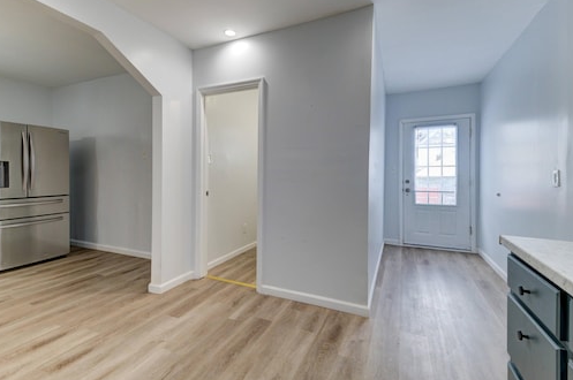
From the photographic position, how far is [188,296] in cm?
271

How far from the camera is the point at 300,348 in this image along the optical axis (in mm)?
1956

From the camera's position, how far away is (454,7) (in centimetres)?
232

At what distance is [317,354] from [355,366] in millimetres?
251

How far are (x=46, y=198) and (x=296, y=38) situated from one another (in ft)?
12.6

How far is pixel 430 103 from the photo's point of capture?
15.0ft

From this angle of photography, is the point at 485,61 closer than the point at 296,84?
No

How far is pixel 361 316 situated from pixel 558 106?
2258 millimetres

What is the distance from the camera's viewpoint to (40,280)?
304 centimetres

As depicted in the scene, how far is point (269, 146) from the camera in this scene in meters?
2.69

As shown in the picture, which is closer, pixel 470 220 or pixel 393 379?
pixel 393 379

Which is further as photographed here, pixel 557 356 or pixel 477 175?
pixel 477 175

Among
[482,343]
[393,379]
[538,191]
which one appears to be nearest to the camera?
[393,379]

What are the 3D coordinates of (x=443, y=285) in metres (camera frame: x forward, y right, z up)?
(3.11, 1.71, -1.03)

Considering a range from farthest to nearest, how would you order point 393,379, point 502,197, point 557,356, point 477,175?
point 477,175
point 502,197
point 393,379
point 557,356

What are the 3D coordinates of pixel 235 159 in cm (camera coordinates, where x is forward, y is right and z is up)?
(398, -75, 47)

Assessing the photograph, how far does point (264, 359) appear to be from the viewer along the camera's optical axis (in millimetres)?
1835

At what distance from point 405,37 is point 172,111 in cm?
259

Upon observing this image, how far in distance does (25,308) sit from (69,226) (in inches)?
80.6

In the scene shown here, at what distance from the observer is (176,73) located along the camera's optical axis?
9.34 feet

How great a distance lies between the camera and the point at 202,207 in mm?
3110

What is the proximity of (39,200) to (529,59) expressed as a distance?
5.80 metres

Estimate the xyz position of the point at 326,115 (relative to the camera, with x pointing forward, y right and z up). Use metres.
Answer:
(2.44, 0.36, 0.68)
